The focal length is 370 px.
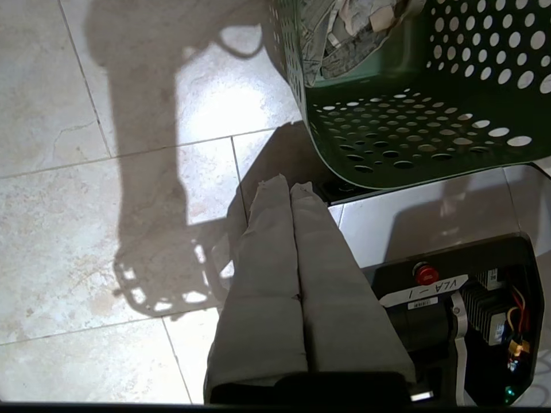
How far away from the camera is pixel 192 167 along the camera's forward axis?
660 millimetres

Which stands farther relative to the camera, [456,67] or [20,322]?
[20,322]

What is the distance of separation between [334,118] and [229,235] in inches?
12.82

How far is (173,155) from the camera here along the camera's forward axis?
2.122 ft

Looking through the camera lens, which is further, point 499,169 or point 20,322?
point 20,322

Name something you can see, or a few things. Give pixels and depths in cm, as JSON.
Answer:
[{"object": "red button", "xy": [427, 275], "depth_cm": 45.1}]

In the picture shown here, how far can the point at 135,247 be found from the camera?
0.700 metres

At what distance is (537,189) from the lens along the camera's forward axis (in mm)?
432

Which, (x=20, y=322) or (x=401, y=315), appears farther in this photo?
(x=20, y=322)

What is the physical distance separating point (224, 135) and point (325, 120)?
214 mm

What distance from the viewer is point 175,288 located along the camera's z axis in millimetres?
746

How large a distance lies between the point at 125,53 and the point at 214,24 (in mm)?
148

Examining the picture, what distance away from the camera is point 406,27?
0.555 metres

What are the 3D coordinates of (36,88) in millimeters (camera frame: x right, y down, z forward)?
(-382, -189, 569)

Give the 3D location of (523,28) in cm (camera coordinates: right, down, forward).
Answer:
(25.2, -18.1, 39.3)

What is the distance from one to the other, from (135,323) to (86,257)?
0.579 ft

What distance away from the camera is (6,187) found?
623 millimetres

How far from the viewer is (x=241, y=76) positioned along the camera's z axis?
614 mm
